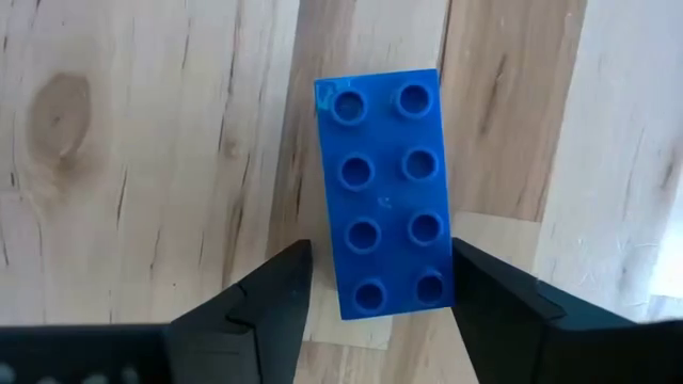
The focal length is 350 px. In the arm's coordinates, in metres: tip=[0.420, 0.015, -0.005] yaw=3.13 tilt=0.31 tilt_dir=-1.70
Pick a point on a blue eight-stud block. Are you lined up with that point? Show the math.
Blue eight-stud block: at (384, 192)
Where the gripper would land: (380, 250)
Offset right in the image ≈ -0.002 m
Offset up in the image ≈ 0.019 m
Image right, in the arm's axes = (cos(yaw), sin(yaw)) = (cos(3.13), sin(3.13)) = (-1.000, 0.012)
Image up, in the arm's axes = (-sin(yaw), cos(yaw)) = (-0.012, -1.000)
Move = offset right × image right + offset up × image up = -0.002 × (-1.000, 0.012) + 0.019 × (-0.012, -1.000) = (0.002, -0.019) m
Target = tip + move = (0.420, 0.015) + (0.002, -0.019) = (0.422, -0.004) m
Distance to move = √(0.002² + (-0.019)²) = 0.019 m
Lined up (within 0.02 m)? 0.019 < 0.02, so yes
